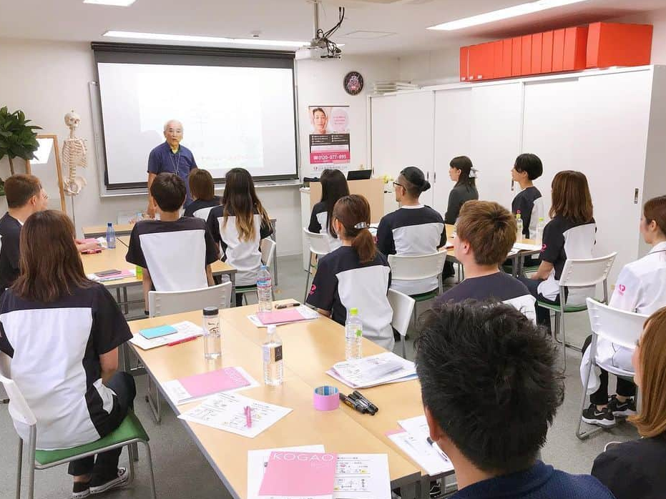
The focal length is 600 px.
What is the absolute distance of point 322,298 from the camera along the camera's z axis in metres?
3.14

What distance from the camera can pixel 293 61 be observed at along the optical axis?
8.18m

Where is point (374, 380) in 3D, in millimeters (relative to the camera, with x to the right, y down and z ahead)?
(159, 501, 2273)

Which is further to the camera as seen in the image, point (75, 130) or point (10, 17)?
point (75, 130)

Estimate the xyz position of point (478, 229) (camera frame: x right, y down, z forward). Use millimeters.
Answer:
(620, -86, 2541)

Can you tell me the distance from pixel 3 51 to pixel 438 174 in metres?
5.33

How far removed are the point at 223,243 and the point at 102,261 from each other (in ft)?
3.15

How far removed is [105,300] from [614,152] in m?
5.07

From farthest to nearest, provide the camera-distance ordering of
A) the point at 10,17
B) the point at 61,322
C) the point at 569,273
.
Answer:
1. the point at 10,17
2. the point at 569,273
3. the point at 61,322

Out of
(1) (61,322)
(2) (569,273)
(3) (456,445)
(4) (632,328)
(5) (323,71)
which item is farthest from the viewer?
(5) (323,71)

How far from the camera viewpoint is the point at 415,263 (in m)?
4.41

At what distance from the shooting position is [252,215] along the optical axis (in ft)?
16.0

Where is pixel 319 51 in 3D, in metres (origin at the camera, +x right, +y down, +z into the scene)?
(-0.10, -1.48, 4.52)

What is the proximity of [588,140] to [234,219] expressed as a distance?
11.9 ft

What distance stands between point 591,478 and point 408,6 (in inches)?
187

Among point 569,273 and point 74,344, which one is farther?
point 569,273

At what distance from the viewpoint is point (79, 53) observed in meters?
6.95

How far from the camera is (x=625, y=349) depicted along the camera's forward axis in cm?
304

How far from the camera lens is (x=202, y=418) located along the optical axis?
6.60 ft

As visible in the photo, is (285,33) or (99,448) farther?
(285,33)

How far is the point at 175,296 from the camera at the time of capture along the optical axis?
3.40m

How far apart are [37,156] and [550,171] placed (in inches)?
223

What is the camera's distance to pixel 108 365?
97.9 inches
